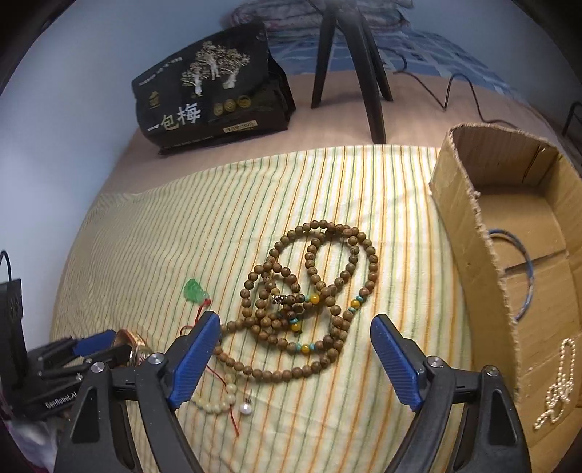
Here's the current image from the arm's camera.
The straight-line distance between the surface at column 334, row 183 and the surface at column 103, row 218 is 38 cm.
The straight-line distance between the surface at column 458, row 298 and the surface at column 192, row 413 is 21 cm.
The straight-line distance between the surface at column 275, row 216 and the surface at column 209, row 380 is 14 cm.
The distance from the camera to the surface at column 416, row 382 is 6 cm.
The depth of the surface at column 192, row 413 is 13 cm.
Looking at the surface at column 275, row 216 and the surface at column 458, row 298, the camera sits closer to the surface at column 458, row 298.
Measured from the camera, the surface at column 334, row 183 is 19 cm away.
